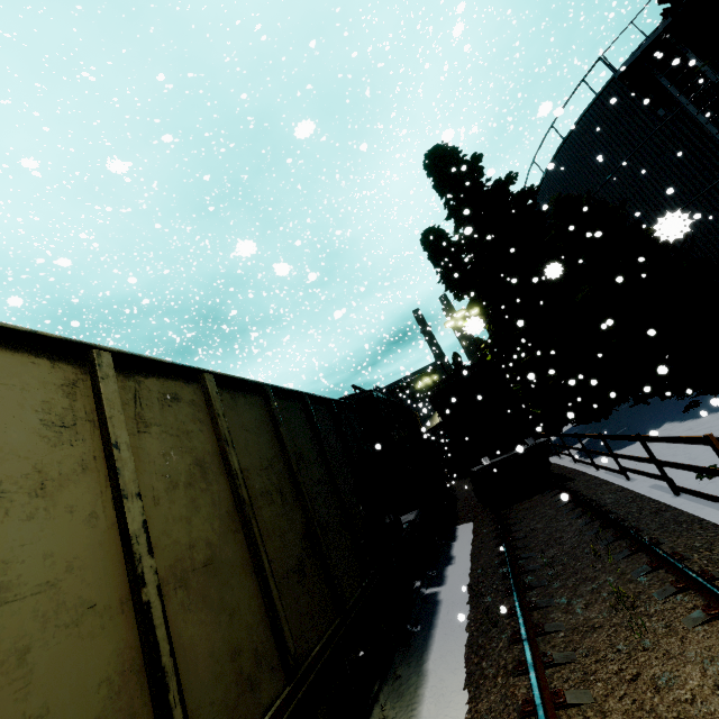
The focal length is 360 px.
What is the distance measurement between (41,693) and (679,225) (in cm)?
399

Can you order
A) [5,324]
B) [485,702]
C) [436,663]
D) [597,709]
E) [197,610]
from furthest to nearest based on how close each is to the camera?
[436,663]
[485,702]
[597,709]
[197,610]
[5,324]

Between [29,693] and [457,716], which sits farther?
[457,716]

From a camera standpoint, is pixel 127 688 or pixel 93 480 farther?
pixel 93 480

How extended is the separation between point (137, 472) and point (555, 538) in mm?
8285

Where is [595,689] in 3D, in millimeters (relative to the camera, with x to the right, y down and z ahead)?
(2318, 3232, 3523)

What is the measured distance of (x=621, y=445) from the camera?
43.4 ft

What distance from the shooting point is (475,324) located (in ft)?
8.87

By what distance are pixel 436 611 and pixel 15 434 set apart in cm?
722

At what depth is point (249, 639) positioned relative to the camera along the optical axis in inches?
109

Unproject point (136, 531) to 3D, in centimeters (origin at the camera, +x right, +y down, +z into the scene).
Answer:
(-142, 110, 229)

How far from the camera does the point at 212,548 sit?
9.41ft

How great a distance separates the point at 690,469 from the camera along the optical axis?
6.53m

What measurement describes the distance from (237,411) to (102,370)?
1.62m

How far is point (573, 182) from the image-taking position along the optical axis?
1784cm

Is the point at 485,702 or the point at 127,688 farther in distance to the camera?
the point at 485,702

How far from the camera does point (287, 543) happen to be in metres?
3.76

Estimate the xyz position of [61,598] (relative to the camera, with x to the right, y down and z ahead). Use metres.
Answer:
(-1.54, 1.23, 1.85)

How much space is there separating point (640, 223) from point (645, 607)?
38.7 ft

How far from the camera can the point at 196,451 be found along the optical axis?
3.21 m

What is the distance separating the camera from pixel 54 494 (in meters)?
2.05

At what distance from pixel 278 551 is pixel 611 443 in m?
15.2

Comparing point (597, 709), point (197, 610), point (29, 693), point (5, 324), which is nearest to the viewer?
point (29, 693)
